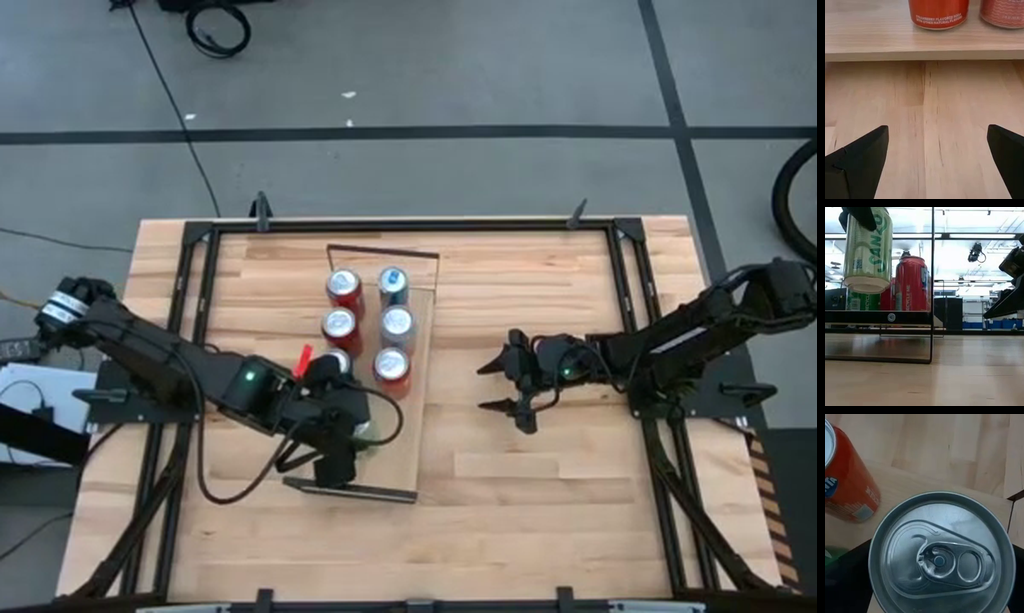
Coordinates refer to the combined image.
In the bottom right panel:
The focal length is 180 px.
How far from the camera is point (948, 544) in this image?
0.256ft

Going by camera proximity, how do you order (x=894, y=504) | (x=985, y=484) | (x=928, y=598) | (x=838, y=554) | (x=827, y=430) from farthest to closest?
(x=985, y=484)
(x=894, y=504)
(x=838, y=554)
(x=827, y=430)
(x=928, y=598)

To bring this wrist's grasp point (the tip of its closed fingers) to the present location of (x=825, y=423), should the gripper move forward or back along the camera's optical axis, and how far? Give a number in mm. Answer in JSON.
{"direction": "forward", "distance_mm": 32}

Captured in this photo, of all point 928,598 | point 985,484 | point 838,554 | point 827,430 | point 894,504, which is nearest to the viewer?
point 928,598

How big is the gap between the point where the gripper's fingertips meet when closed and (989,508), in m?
0.160

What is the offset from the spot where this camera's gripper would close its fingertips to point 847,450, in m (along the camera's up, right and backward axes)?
(0.073, -0.072, -0.040)

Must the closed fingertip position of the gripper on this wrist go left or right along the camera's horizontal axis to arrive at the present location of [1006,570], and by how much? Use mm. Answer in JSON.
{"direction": "right", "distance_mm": 29}

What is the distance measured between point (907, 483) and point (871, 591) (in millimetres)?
181

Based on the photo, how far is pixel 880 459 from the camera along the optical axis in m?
0.302

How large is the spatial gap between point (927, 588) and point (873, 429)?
1.029ft

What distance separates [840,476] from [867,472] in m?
0.055

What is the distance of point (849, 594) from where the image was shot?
0.210 feet

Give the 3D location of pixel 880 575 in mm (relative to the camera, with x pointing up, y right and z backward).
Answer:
(-26, -19, -76)

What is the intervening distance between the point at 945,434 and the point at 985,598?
0.300 m

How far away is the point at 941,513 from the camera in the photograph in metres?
0.083

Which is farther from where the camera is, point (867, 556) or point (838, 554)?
point (838, 554)

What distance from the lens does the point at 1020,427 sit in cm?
32.6

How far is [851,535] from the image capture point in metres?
0.231

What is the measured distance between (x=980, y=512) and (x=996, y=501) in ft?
0.595

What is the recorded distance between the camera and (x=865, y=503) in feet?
0.667

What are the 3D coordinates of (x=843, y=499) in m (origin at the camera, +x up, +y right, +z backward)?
(0.013, -0.077, -0.165)

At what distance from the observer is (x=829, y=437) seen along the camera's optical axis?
0.140 metres

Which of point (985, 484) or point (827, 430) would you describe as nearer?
point (827, 430)

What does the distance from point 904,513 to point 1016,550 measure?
0.184 ft

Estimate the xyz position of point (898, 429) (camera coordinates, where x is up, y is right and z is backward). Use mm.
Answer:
(150, -47, -317)

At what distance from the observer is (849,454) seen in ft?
0.496

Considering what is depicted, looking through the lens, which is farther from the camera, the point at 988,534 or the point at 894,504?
the point at 894,504
